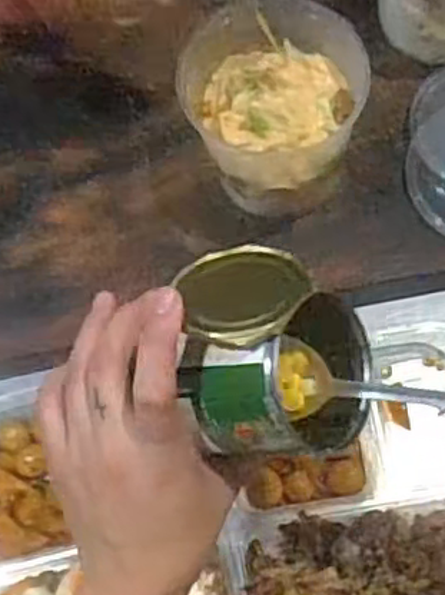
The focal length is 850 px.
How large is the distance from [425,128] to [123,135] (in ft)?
0.719

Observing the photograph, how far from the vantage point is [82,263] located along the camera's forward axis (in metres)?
0.620

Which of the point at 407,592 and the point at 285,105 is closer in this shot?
the point at 407,592

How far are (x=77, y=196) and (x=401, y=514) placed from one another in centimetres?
31.8

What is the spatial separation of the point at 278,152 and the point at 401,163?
117mm

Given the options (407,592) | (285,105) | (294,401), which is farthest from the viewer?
(285,105)

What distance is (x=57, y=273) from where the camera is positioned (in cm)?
61.8

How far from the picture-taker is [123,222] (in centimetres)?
62.7

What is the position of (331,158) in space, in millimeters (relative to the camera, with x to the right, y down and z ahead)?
(71, -89, 554)

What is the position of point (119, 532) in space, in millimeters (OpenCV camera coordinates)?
(-46, 105, 379)

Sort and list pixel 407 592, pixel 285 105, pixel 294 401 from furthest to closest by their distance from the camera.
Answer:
pixel 285 105, pixel 407 592, pixel 294 401

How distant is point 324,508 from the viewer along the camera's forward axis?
542 mm

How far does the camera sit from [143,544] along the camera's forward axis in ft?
1.245

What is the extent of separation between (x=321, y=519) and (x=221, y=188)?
24.5 cm

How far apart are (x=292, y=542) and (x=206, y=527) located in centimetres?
15.0

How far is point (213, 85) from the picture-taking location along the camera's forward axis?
58.2 cm

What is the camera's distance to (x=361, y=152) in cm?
61.8

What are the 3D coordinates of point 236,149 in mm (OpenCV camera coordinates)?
(10, -93, 548)

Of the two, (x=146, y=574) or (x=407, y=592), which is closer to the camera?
(x=146, y=574)

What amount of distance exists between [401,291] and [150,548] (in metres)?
0.298

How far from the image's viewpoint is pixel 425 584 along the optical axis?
1.675 feet

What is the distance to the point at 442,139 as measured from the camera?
0.615 metres
